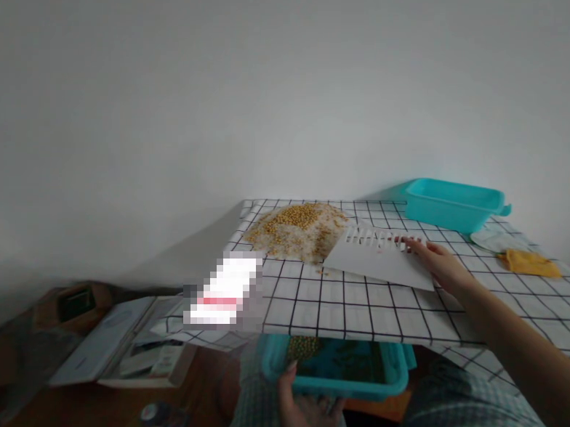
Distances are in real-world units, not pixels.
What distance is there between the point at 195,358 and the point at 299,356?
78.5 cm

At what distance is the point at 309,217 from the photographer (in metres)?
0.549

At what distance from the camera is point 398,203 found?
24.86 inches

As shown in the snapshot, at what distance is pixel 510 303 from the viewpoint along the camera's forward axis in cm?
33.9

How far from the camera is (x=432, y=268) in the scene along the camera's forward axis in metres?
0.345

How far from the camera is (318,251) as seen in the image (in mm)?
470

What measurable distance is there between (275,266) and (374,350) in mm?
251

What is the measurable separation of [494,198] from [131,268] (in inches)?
53.49

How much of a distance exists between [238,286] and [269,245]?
113mm

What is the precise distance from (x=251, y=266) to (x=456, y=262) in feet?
1.130

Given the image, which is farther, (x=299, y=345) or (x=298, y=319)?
(x=299, y=345)

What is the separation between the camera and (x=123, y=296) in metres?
1.204

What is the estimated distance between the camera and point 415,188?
53.9cm

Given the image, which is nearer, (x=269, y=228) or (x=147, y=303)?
(x=269, y=228)

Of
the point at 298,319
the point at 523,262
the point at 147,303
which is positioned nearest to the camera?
the point at 298,319

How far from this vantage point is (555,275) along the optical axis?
1.208ft

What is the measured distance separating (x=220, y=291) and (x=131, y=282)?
92.4 centimetres

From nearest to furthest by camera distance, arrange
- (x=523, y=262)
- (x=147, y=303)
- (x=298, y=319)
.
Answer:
(x=298, y=319) → (x=523, y=262) → (x=147, y=303)

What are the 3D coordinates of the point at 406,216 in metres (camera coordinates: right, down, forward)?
(0.313, 0.012, 0.566)

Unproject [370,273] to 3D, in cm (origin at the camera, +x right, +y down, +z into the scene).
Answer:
(15.3, 14.1, 41.0)

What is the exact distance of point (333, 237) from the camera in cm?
49.6

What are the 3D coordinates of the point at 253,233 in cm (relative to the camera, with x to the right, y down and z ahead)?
(-6.8, 6.0, 53.9)
